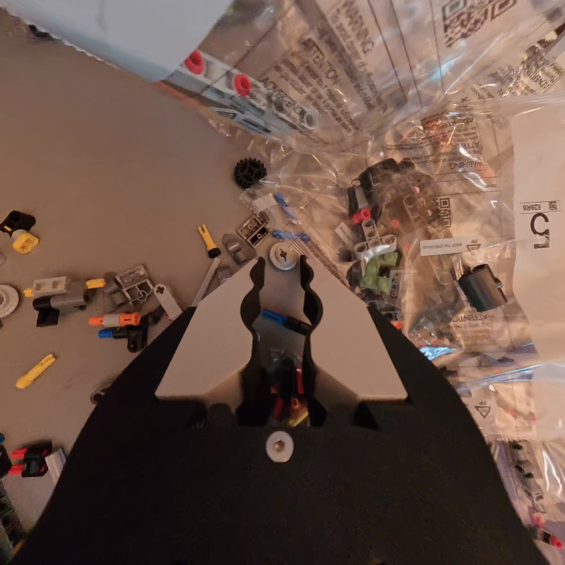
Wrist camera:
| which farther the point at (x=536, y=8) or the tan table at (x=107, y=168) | The tan table at (x=107, y=168) |
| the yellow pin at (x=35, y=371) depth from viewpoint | 13.2 cm |
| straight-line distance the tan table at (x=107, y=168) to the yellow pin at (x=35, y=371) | 12.6 cm |
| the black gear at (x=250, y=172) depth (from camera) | 15.7 cm |
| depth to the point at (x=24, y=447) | 13.1 cm |
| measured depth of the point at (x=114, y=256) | 14.6 cm |
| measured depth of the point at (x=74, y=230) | 14.5 cm |
